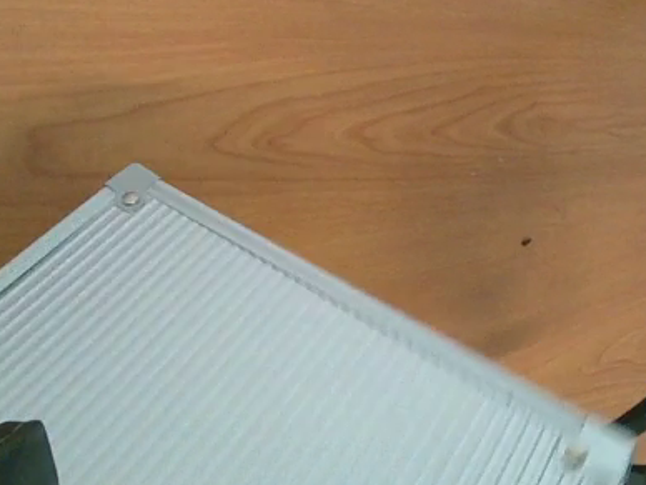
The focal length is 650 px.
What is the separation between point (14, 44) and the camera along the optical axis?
298 mm

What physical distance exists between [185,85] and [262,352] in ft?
0.635

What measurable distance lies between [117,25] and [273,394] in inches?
8.83

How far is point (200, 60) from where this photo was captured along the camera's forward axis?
1.155 ft

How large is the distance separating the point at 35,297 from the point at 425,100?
312 mm

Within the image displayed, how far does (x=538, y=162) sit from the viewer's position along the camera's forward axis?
0.513 meters

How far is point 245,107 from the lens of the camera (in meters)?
0.364

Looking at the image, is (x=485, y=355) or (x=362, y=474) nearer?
(x=362, y=474)

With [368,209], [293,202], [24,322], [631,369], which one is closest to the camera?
[24,322]

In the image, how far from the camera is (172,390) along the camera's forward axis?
0.618 ft

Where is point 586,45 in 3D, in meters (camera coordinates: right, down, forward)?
(0.244, -0.182, 0.587)

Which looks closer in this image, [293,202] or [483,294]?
[293,202]

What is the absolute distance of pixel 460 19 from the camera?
48.7 cm

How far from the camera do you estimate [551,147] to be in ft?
1.729

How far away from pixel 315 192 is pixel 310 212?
0.013 metres

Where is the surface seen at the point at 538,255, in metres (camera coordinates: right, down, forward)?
(0.165, 0.010, 0.492)

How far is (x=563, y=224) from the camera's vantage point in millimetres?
518

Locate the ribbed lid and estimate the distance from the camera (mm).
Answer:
(235, 439), 180 mm
